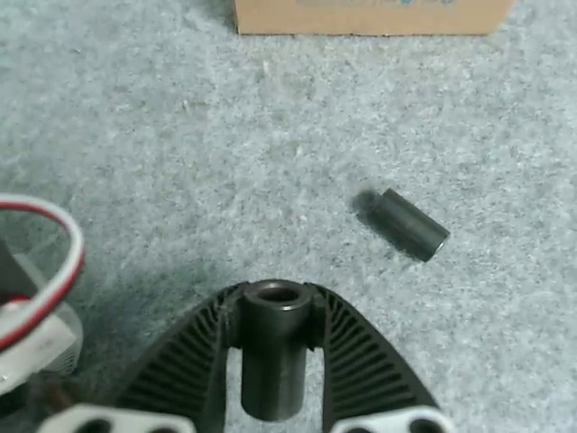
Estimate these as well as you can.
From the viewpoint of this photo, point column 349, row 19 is 9 in away.
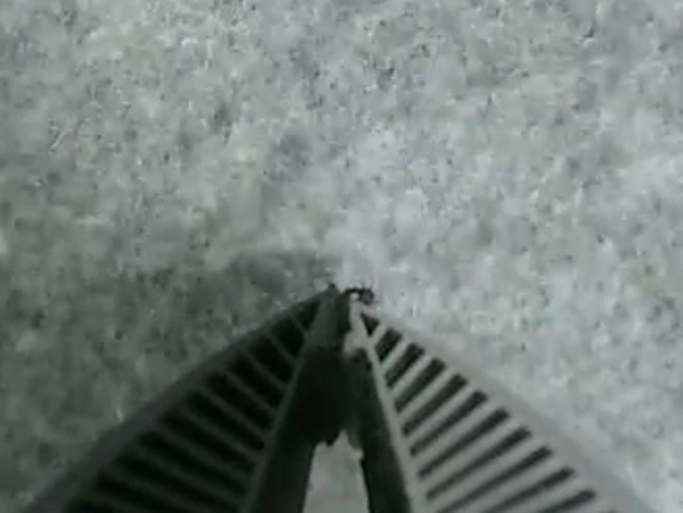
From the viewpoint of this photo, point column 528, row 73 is 5 in away.
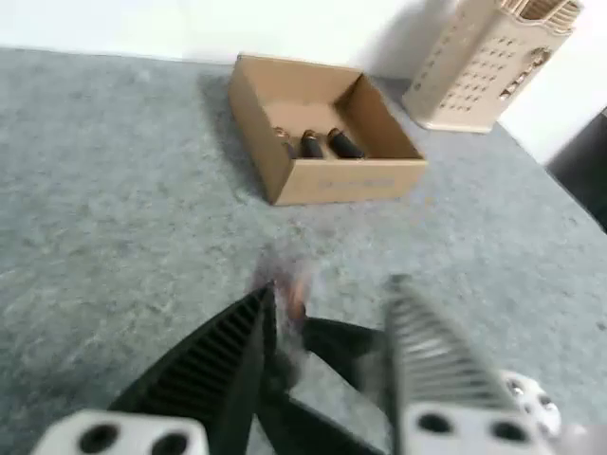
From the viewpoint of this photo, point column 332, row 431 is 5 in away.
